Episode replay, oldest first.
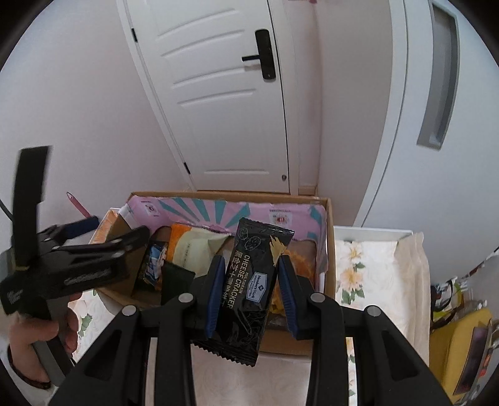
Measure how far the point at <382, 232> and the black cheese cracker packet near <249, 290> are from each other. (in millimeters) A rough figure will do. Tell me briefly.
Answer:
I'd say 248 millimetres.
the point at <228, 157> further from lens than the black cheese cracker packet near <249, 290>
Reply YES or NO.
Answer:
YES
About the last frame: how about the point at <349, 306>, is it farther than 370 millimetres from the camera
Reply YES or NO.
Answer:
NO
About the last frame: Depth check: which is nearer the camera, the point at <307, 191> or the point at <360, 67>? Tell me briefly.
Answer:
The point at <360, 67>, I think.
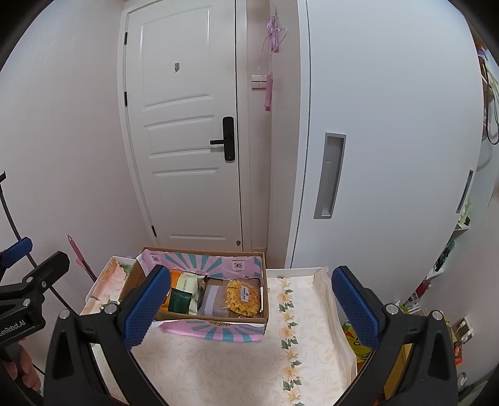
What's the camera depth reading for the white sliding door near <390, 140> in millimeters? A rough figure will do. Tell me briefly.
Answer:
About 319 millimetres.
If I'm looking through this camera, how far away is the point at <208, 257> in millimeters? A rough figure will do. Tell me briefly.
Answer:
Around 439 millimetres.
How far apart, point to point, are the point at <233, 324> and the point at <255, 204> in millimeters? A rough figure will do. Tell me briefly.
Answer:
Looks like 1050 millimetres.
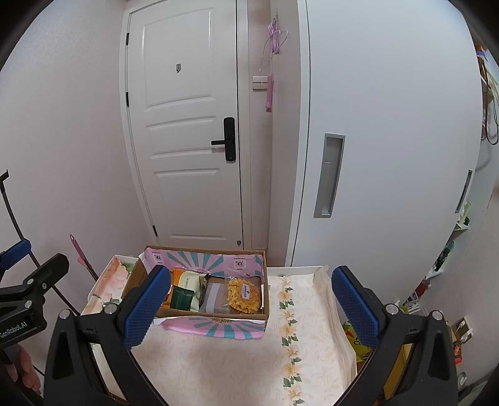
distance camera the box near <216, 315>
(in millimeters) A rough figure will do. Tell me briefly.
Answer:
Close to 307 millimetres.
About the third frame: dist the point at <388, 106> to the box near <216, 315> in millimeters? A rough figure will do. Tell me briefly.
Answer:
approx 553 millimetres
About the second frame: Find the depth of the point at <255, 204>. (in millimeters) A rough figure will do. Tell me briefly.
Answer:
Roughly 1320 millimetres.
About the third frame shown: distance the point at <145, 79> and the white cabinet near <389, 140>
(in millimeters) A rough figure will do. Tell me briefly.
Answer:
My estimate is 1315 millimetres.
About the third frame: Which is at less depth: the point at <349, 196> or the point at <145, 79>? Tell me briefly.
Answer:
Going with the point at <349, 196>.
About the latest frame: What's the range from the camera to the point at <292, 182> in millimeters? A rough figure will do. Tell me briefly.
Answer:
Around 441 millimetres.
